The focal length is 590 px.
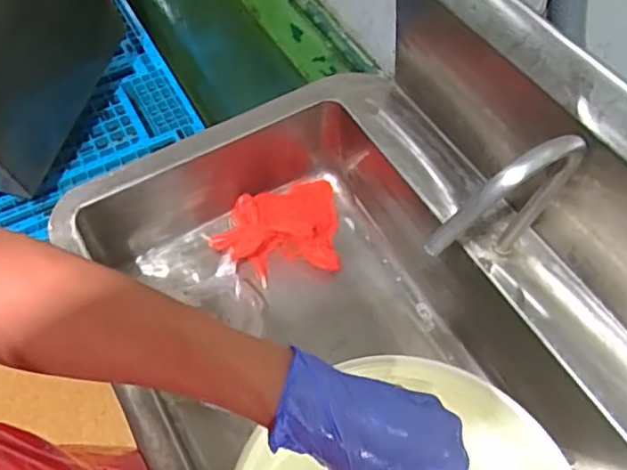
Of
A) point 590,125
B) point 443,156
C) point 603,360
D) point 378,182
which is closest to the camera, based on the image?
point 590,125

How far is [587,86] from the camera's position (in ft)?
1.91

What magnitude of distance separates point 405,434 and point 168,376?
0.16 metres

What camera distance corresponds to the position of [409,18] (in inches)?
30.85

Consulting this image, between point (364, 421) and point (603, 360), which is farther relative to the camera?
point (603, 360)

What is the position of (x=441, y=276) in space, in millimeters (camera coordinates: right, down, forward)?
(202, 66, 956)

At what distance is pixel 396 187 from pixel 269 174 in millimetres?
219

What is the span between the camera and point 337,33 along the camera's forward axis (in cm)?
116.0

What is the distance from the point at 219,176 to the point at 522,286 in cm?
47.8

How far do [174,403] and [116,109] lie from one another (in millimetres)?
1323

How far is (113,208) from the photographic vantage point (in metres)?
0.83

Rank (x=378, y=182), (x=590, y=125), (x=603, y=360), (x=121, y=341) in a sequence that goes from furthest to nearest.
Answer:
(x=378, y=182) > (x=603, y=360) > (x=590, y=125) > (x=121, y=341)

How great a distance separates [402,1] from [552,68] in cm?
24.2

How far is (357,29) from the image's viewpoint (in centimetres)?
111.5

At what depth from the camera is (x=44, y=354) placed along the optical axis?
35.6 centimetres

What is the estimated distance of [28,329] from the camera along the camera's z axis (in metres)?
0.35

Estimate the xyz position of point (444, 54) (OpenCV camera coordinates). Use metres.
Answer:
(0.167, -0.230, 0.771)

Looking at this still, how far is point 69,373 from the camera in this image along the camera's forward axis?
1.206ft

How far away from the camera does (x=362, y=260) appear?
0.97 m

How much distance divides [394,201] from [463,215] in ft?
1.53

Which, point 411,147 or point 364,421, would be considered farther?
point 411,147

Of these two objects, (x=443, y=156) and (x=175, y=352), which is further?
(x=443, y=156)

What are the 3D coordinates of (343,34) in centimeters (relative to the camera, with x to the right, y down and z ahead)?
(5.7, -38.9, 115.7)
